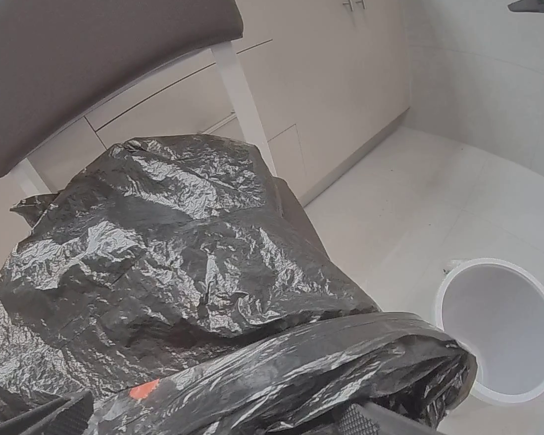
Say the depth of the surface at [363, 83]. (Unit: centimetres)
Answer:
87.7 cm
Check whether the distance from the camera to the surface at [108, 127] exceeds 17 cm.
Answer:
yep
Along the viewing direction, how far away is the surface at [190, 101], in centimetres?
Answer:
49.2 cm
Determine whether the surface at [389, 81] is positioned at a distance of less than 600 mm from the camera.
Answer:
nope
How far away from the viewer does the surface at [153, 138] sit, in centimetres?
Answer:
26.2 cm
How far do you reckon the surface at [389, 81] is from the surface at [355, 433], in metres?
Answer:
1.202 m
